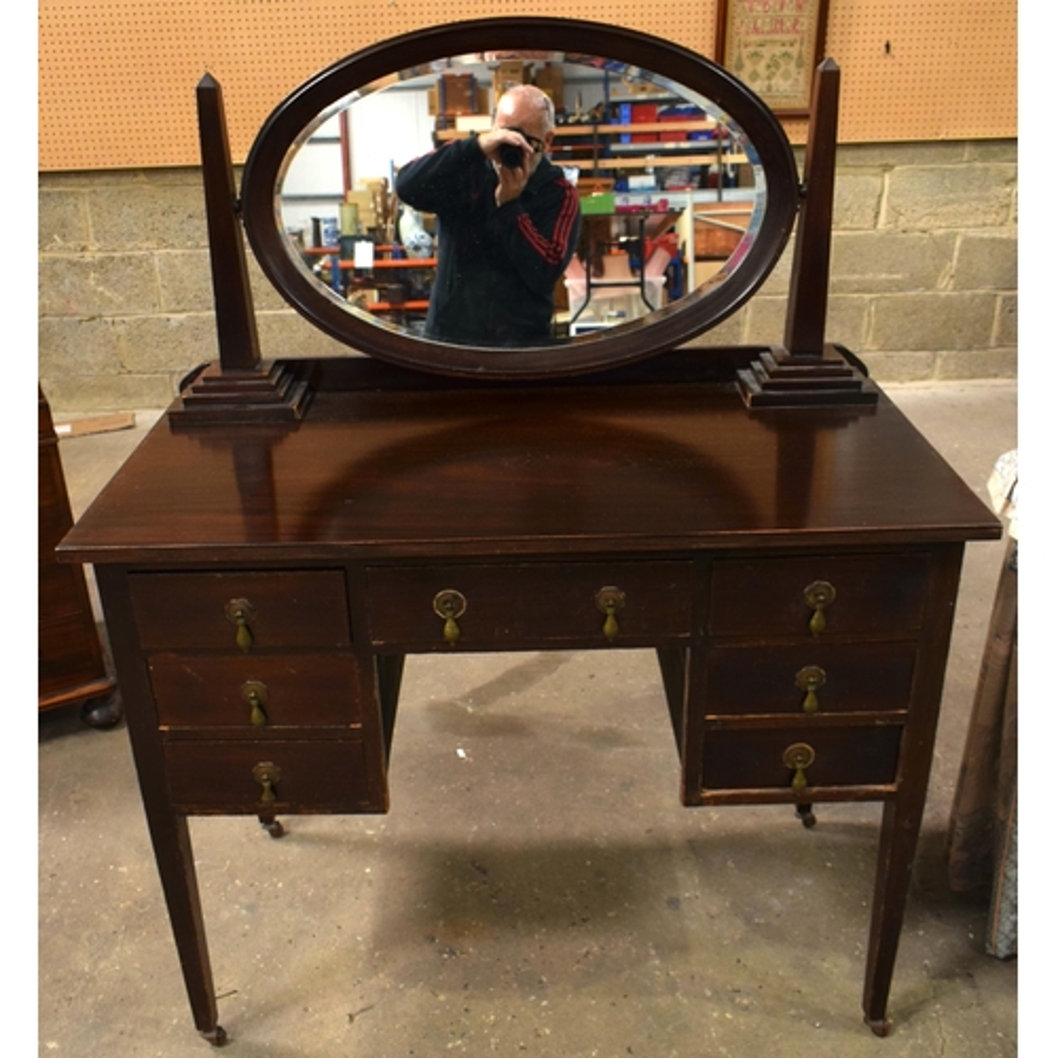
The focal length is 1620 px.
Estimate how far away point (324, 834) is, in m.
2.43
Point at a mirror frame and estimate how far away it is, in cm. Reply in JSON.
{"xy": [521, 39], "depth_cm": 195.2}
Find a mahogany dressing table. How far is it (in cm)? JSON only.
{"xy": [525, 519], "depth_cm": 179.5}
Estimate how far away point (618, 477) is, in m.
1.89
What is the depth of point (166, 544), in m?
1.76
